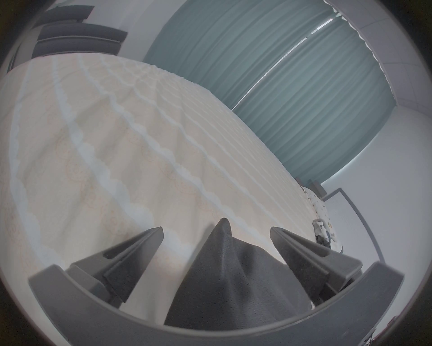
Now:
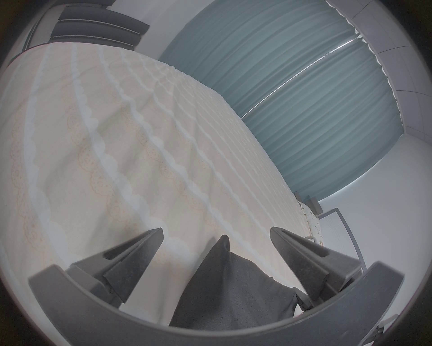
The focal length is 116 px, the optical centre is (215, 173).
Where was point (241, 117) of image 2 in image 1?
[232, 109]
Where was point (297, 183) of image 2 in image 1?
[296, 167]
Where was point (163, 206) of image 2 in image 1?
[146, 191]
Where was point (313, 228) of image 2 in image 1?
[319, 210]
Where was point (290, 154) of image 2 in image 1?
[285, 139]
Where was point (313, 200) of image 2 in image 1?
[315, 184]
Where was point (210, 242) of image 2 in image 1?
[209, 228]
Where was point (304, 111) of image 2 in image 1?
[294, 94]
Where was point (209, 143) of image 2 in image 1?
[198, 129]
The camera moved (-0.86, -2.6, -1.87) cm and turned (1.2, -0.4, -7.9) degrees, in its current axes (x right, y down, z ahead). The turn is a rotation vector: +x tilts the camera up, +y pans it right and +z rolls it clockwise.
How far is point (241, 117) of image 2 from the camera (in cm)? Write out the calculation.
Same point in image 1: (232, 109)
Lens distortion: too large to triangulate
Estimated depth ≈ 135.7 cm
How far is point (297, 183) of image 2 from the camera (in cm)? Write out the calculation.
Same point in image 1: (296, 167)
Lens distortion: too large to triangulate
Estimated depth ≈ 147.3 cm
